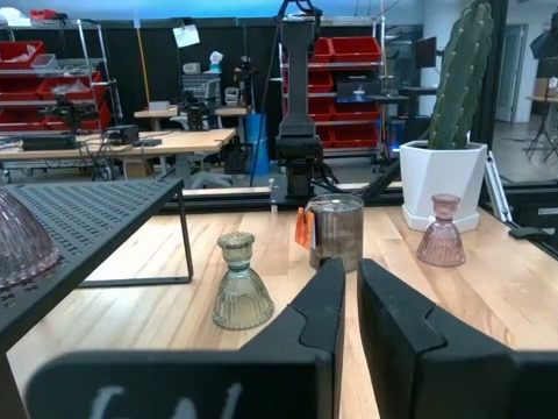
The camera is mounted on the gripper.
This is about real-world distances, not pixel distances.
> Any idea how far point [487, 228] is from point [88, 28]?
approx. 4.54 m
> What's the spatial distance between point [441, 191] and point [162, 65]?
approx. 4.26 m
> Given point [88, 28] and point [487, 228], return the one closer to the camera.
point [487, 228]
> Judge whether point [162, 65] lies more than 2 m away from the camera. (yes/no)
yes
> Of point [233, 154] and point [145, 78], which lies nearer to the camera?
point [233, 154]
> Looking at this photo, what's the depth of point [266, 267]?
approx. 0.54 m
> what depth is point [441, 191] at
approx. 0.58 m
